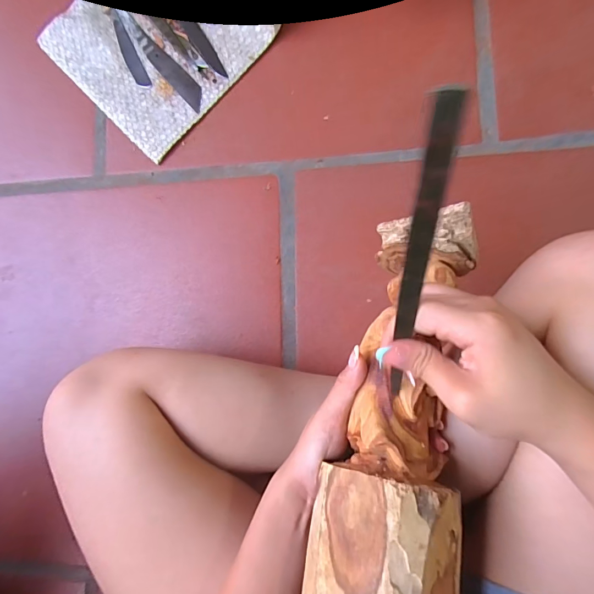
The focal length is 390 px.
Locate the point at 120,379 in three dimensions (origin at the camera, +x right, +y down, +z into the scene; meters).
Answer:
(-0.166, 0.078, 0.365)

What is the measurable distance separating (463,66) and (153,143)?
0.416m

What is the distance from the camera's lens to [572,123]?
468 millimetres

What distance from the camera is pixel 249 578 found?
282 millimetres

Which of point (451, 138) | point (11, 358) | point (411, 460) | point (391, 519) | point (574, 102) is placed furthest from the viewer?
point (11, 358)

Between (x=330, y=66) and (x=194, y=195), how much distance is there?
248mm

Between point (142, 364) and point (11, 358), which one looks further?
point (11, 358)

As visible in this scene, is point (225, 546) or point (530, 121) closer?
point (225, 546)

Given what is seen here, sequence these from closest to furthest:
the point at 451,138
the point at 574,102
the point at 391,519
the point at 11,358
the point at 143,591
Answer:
1. the point at 451,138
2. the point at 391,519
3. the point at 143,591
4. the point at 574,102
5. the point at 11,358

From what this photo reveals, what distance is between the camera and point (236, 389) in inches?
14.77

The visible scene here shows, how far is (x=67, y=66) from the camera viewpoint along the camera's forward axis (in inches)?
22.77

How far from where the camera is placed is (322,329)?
1.536 ft

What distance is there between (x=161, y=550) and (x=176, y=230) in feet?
1.187

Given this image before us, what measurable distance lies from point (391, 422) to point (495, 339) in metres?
0.097

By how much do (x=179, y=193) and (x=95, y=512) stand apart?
381mm

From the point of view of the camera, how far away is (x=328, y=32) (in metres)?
0.512

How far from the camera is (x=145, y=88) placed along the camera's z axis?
1.815 ft

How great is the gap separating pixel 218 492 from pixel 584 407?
28.5cm

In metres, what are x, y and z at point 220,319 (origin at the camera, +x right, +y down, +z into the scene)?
(-0.098, 0.028, 0.496)

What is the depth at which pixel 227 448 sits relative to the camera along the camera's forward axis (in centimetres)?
36.4

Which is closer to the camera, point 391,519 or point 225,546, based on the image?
point 391,519

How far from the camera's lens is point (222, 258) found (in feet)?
1.659

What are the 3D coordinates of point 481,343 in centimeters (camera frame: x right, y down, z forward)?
(10.1, 2.5, 21.2)
